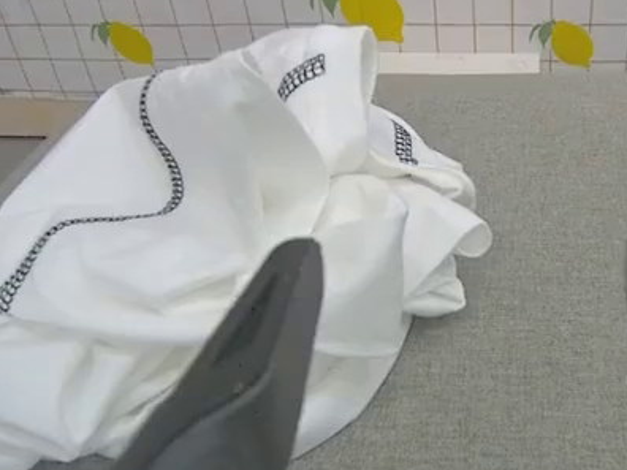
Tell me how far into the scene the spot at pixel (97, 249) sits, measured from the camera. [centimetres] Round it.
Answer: 27
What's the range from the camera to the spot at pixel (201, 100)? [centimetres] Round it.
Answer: 25
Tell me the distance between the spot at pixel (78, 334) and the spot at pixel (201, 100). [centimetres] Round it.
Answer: 8
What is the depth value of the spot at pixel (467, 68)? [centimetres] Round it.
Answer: 95
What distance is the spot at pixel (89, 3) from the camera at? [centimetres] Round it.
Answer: 106
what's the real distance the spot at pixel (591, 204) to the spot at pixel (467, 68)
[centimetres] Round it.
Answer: 65
